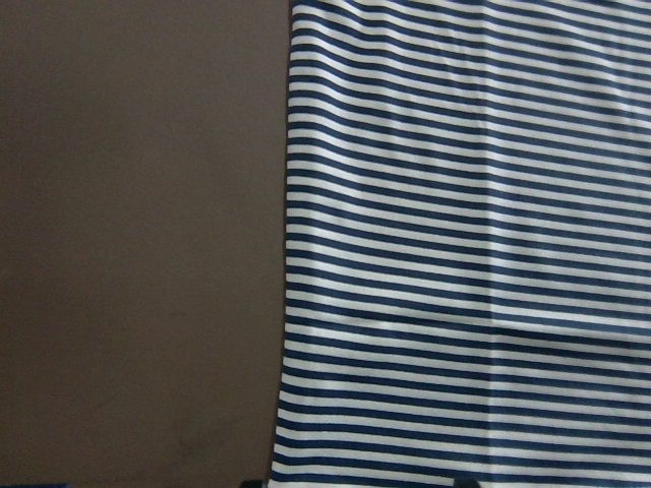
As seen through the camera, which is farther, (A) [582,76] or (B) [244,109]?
(A) [582,76]

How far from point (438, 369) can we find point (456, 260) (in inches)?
1.80

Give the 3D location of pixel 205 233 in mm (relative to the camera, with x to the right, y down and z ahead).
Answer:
(-47, -5, 184)

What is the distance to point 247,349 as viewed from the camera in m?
0.182

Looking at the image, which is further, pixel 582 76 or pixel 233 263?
pixel 582 76

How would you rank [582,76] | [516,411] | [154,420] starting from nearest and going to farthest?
[154,420]
[516,411]
[582,76]

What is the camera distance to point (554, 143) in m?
0.212

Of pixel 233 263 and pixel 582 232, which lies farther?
pixel 582 232

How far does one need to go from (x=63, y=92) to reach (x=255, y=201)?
0.280 feet

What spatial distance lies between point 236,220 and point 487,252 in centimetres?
10.6

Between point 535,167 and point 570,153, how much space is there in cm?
1.8

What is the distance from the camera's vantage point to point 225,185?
0.187 metres

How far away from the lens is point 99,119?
18.4 cm

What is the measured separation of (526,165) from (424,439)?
0.410 ft

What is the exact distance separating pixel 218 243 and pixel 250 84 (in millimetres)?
66

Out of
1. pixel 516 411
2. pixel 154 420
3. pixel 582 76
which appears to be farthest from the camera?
pixel 582 76

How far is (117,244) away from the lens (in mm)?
180

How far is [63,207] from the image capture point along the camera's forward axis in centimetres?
17.9

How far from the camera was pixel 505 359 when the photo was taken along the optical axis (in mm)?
197

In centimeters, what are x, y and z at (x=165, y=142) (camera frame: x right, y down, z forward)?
(-6.3, -4.1, 18.5)

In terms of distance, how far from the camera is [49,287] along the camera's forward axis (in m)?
0.175

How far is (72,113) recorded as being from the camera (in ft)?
0.599

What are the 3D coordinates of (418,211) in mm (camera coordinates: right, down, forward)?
(39, -15, 201)
